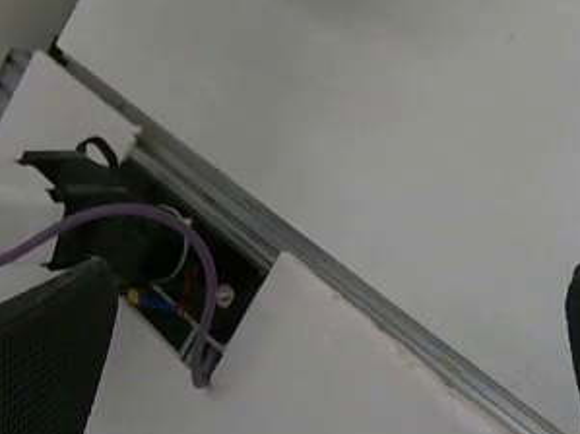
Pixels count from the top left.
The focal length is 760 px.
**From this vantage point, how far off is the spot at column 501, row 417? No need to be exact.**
479 millimeters

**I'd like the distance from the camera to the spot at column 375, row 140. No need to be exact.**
566 millimeters

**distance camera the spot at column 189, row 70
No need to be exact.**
691 millimeters

